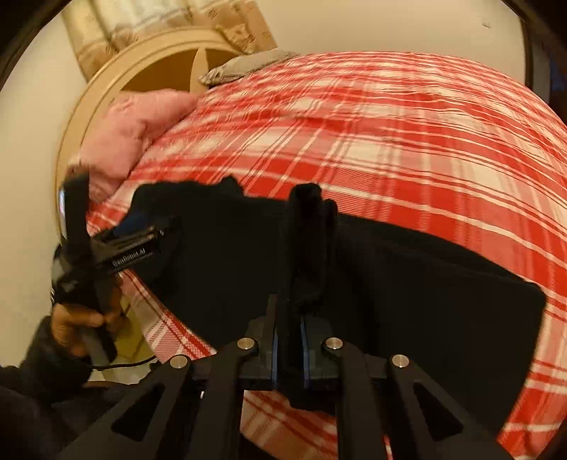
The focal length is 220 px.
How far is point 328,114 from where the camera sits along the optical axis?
0.341 metres

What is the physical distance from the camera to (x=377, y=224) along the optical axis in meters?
0.173

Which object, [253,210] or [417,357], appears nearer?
[417,357]

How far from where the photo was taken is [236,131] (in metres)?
0.411

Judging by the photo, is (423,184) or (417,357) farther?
(423,184)

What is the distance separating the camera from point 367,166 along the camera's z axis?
0.237 metres

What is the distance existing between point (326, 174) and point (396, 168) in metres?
0.084

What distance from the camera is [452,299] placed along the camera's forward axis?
0.388ft

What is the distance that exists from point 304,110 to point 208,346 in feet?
1.398

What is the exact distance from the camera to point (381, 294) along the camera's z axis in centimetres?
13.7

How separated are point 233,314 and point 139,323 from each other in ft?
0.560

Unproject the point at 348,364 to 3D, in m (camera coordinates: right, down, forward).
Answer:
(0.021, 0.041, 0.064)

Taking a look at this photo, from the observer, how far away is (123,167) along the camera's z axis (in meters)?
0.504

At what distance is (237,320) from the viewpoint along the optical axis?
0.170 meters

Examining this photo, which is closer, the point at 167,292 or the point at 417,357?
the point at 417,357

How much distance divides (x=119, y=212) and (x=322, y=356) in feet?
1.859

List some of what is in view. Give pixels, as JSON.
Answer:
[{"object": "pants", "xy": [307, 248]}]

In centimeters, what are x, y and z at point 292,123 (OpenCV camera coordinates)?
(1.3, -21.8, 35.1)
